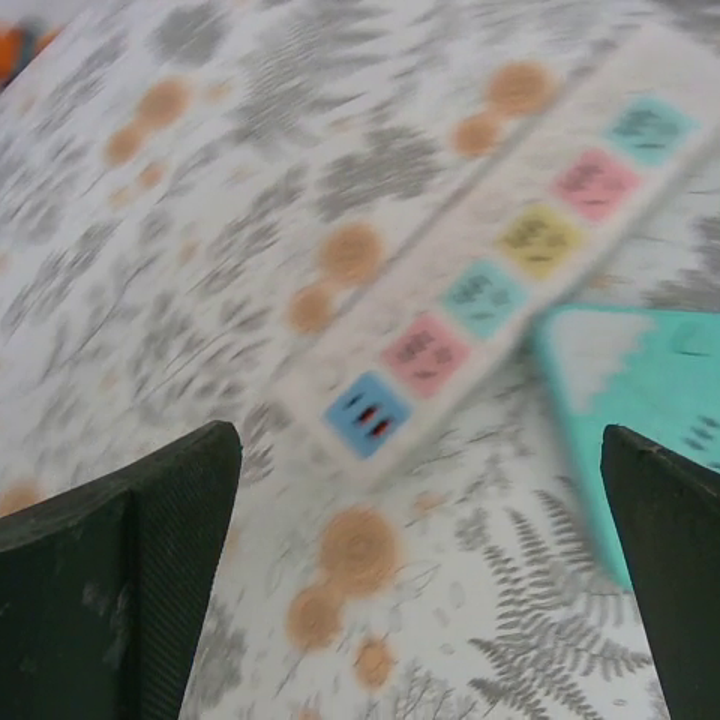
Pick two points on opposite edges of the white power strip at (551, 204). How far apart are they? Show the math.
Actual size ≈ 31.5 cm
Opposite edges: (302, 458), (706, 48)
Size in the image = sqrt((706 - 302)^2 + (458 - 48)^2) = 576 px
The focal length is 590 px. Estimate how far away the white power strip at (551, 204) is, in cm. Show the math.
Distance from the camera = focal length * actual size / size in the image = 590 * 31.5 / 576 = 32.3 cm
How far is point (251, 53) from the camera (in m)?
0.41
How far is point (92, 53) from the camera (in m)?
0.45
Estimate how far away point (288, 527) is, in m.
0.33
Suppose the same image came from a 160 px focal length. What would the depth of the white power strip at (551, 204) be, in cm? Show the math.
Distance from the camera = focal length * actual size / size in the image = 160 * 31.5 / 576 = 8.8 cm
